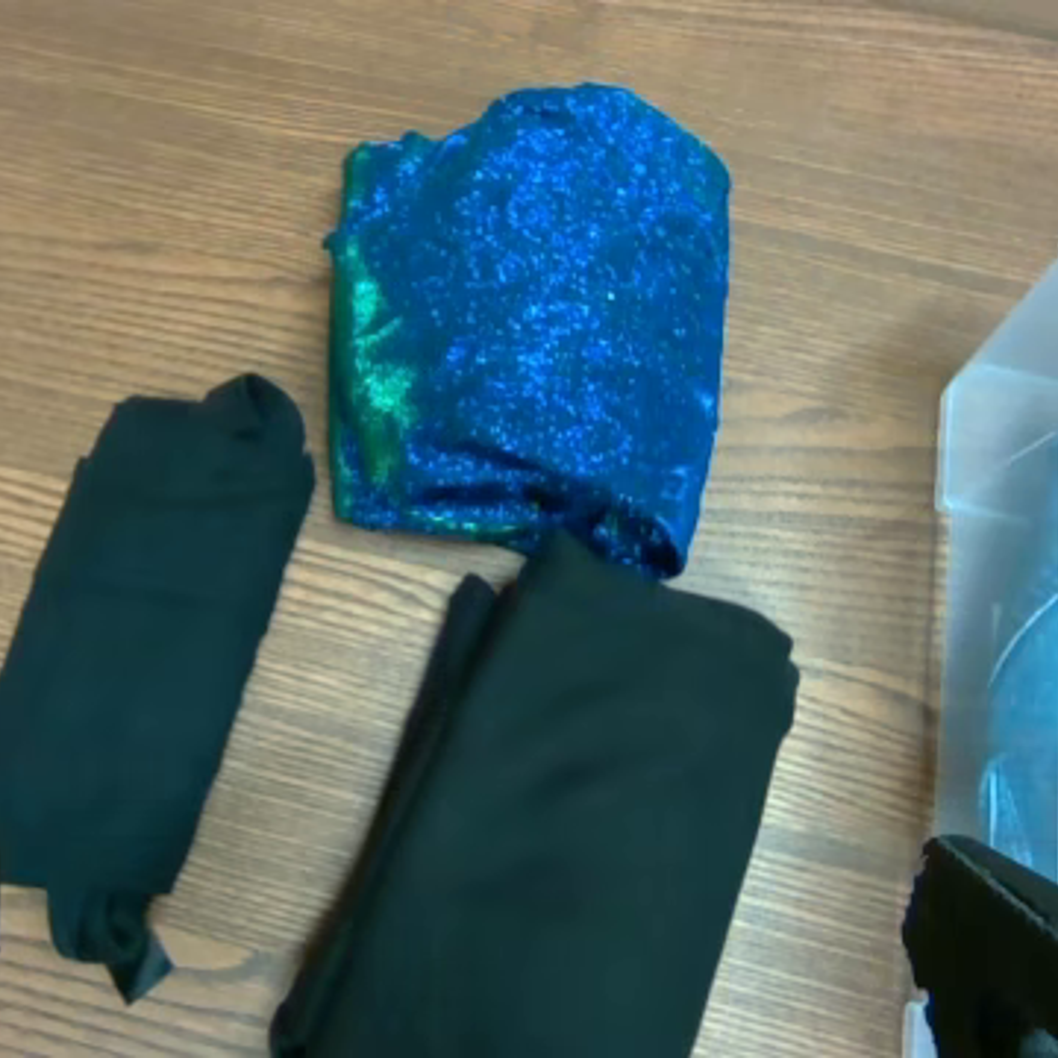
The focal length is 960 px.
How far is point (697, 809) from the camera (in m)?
0.33
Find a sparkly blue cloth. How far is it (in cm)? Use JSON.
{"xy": [527, 245], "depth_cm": 37.5}
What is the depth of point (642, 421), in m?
0.36
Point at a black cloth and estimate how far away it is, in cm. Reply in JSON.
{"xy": [89, 747], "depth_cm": 35.2}
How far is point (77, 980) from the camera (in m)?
0.35
